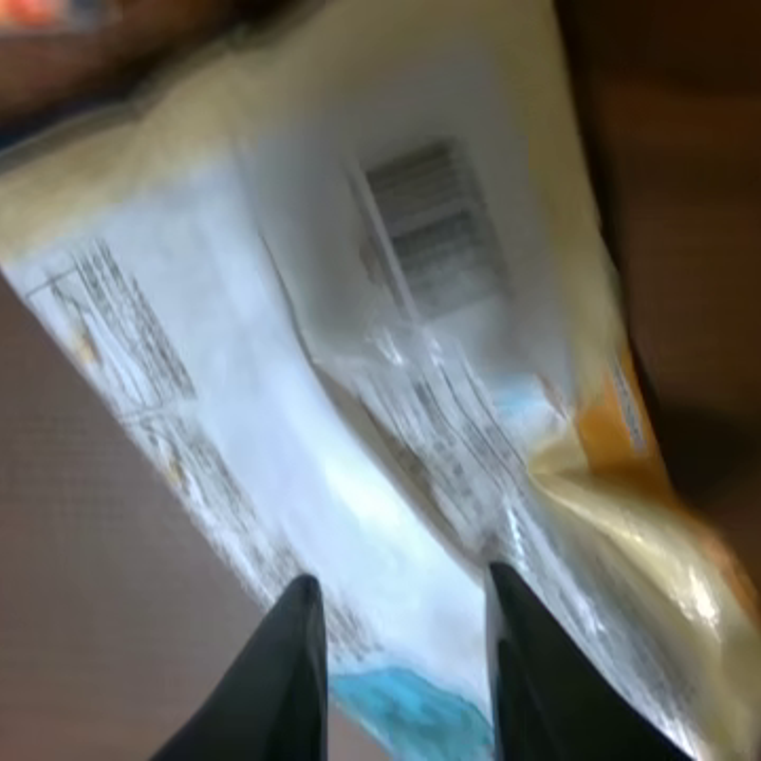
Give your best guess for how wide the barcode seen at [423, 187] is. 21 mm.
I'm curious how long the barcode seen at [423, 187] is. 33 mm.
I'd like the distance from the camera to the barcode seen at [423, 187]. 138 mm.
